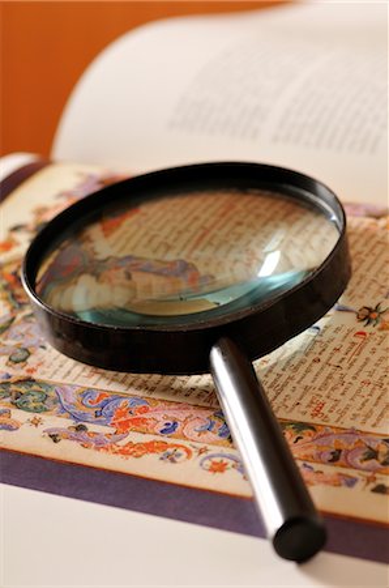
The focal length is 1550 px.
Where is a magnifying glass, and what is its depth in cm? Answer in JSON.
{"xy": [202, 297], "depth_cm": 45.2}
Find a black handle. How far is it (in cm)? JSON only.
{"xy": [265, 456], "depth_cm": 38.4}
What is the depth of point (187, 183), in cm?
50.3
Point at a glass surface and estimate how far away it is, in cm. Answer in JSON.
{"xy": [184, 256], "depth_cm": 47.9}
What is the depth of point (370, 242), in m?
0.502
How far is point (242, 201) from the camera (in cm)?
49.7
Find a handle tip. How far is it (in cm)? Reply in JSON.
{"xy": [299, 539], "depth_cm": 37.5}
